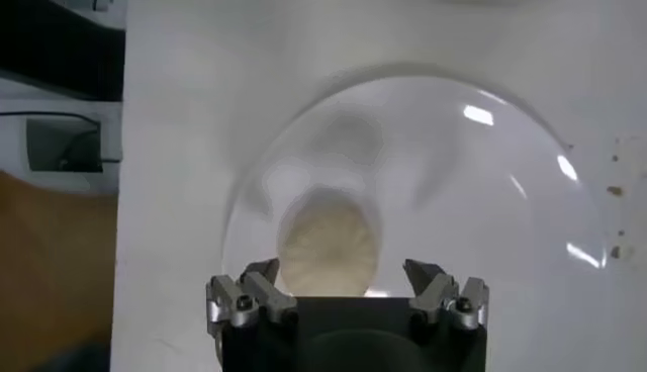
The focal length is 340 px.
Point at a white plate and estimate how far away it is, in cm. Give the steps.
Location: (459, 172)
Edge pixels: (269, 150), (607, 275)
Apparent span = √((607 − 269)² + (275 − 150)²) = 360 px
Actual span ≈ 31.4 cm
Depth = focal length × actual span ÷ apparent span = 340 × 31.4 ÷ 360 = 29.7 cm
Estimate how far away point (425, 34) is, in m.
0.303
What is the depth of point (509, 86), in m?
0.305
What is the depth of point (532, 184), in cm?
29.1
